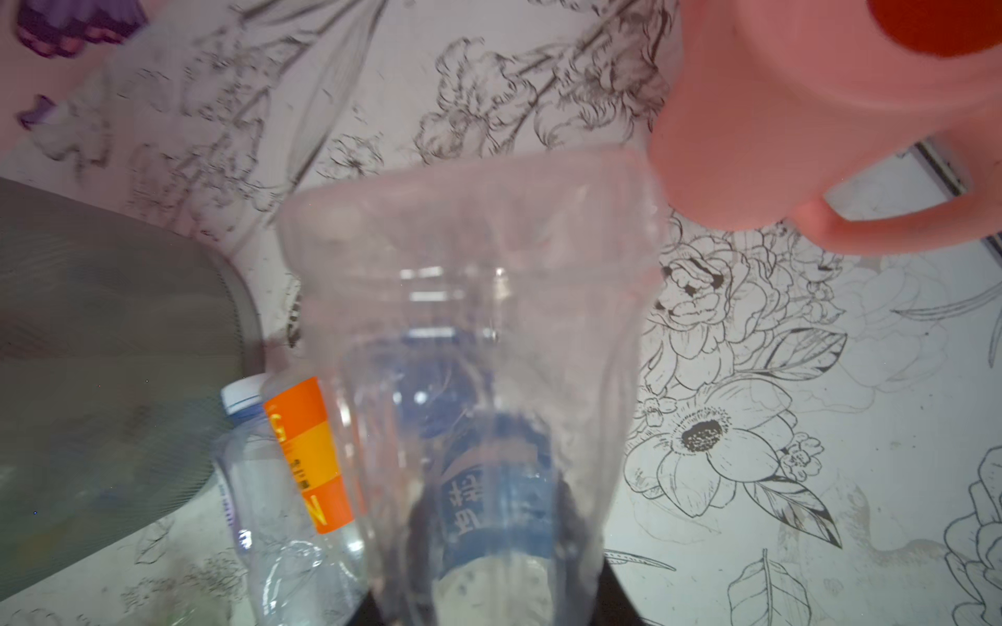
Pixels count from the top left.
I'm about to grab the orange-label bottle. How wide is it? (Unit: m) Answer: 0.027 meters
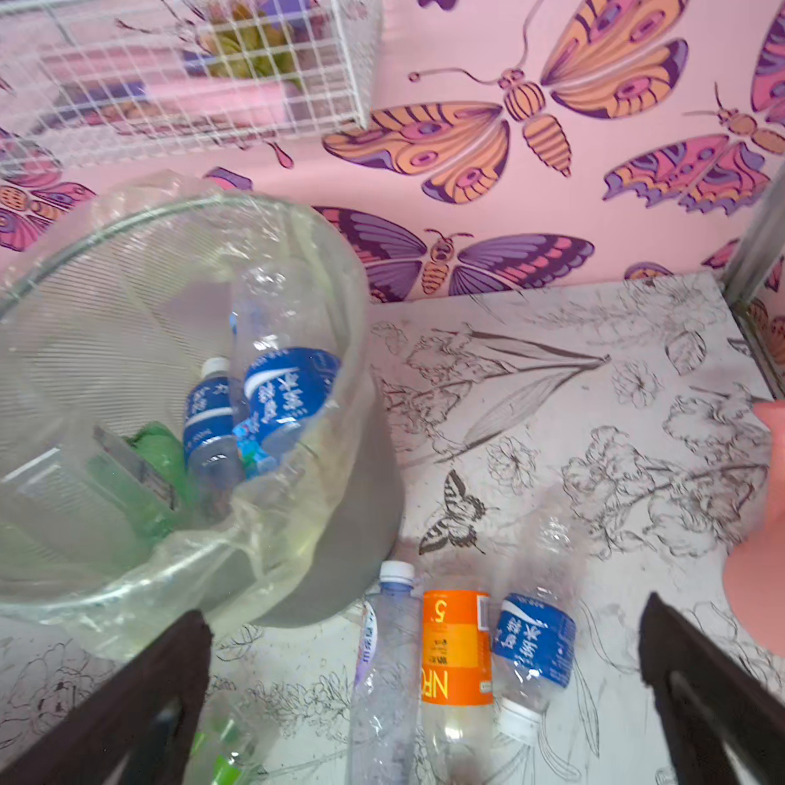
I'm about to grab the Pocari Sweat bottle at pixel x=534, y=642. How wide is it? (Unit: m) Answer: 0.057 meters
